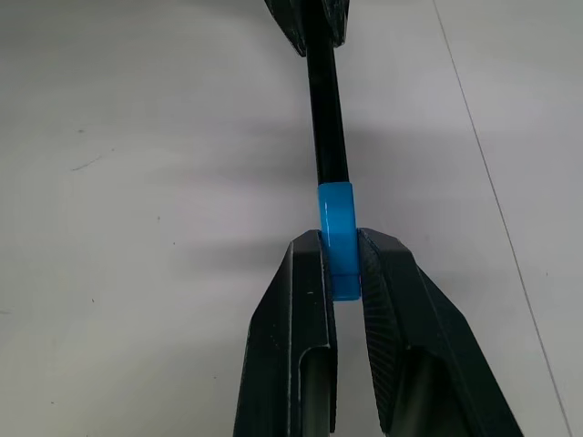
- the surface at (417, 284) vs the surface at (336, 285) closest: The surface at (417, 284).
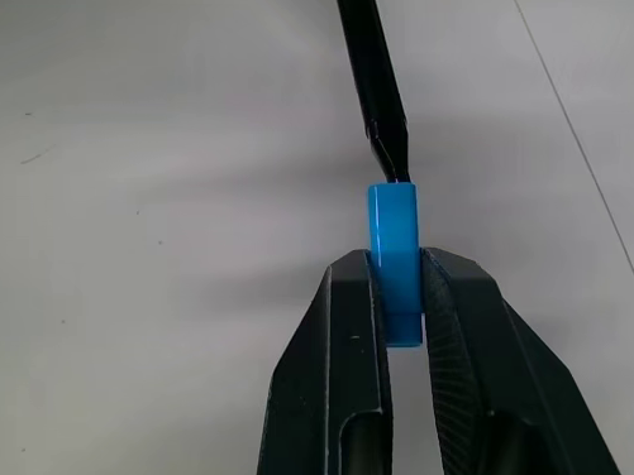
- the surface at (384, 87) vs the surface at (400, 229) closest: The surface at (400, 229).
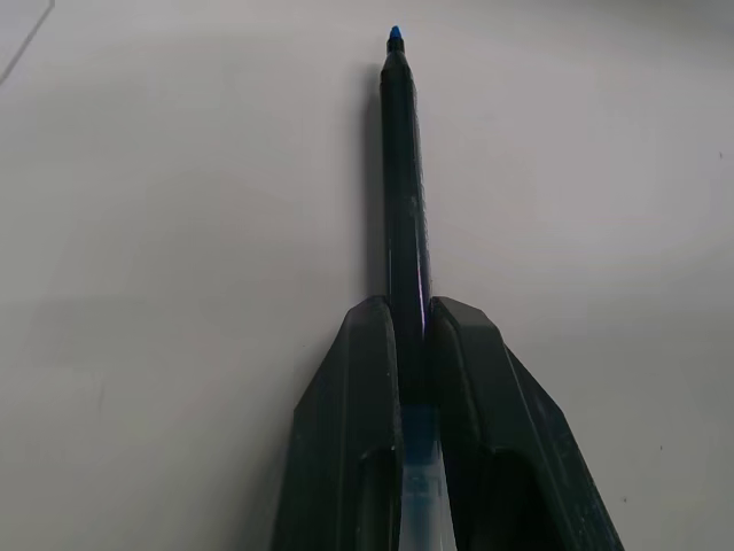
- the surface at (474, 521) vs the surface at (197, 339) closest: The surface at (474, 521).
